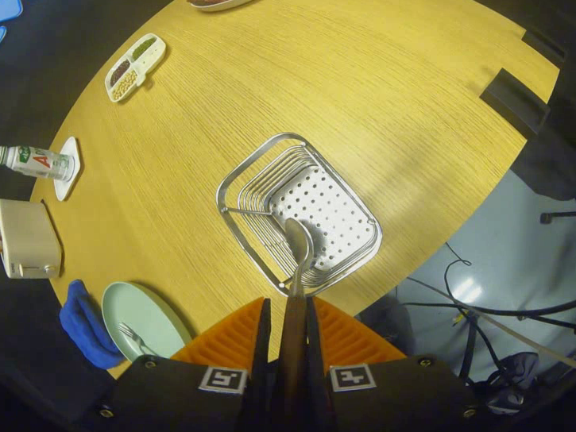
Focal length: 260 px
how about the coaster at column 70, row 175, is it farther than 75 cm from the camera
Nope
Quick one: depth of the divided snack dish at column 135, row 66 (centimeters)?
About 37.8 cm.
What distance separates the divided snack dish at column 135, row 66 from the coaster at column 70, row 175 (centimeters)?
~30.7 cm
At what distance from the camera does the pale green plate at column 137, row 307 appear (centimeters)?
The pale green plate at column 137, row 307 sits about 32.2 cm away.
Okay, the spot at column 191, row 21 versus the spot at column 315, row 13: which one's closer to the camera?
The spot at column 315, row 13 is in front.
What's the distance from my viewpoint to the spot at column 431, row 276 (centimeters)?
90.9 cm.
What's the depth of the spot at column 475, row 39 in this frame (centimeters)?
That's 18.0 cm.
